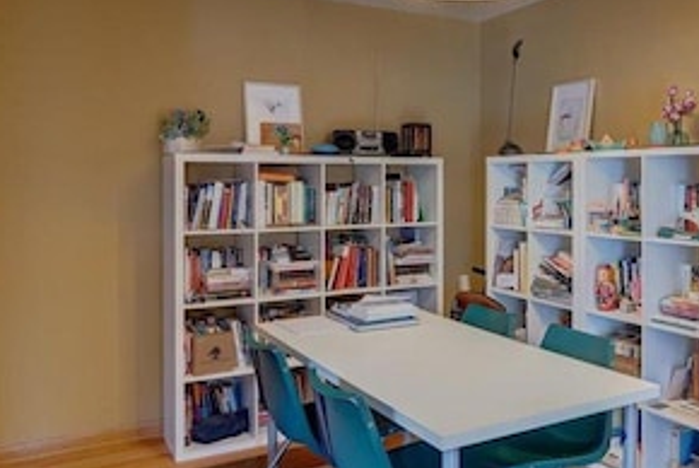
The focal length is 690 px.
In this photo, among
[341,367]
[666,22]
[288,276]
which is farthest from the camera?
[288,276]

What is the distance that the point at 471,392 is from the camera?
1.93 meters

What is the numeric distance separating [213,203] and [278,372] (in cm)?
144

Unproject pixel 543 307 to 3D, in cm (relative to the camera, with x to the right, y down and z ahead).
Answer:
(102, 38, 350)

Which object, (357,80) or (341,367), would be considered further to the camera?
(357,80)

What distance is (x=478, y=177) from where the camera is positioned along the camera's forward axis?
4.62 meters

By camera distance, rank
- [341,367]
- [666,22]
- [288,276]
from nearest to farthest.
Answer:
[341,367] → [666,22] → [288,276]

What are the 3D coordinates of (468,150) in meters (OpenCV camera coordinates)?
(0.83, -0.57, 4.59)

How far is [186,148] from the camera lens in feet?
11.8

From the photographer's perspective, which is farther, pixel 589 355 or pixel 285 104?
pixel 285 104

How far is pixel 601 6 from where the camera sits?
3.47m

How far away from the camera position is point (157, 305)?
153 inches

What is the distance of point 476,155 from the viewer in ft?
15.1

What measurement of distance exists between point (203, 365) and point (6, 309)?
955mm

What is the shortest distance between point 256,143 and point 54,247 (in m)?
1.11

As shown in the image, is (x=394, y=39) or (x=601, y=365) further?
(x=394, y=39)

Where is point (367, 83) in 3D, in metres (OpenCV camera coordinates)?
(0.13, -0.94, 4.25)

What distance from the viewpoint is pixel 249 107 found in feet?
13.0

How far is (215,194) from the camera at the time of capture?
363 centimetres

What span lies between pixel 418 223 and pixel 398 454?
1.88 m

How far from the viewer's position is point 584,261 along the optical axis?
3122mm

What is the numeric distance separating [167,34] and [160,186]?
807 millimetres

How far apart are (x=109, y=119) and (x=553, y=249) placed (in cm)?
238
